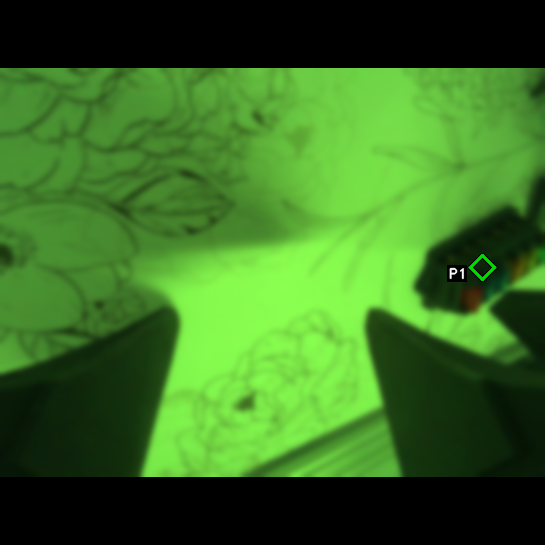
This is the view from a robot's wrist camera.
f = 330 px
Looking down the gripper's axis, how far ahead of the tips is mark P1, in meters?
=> About 0.062 m
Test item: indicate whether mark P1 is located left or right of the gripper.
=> Right
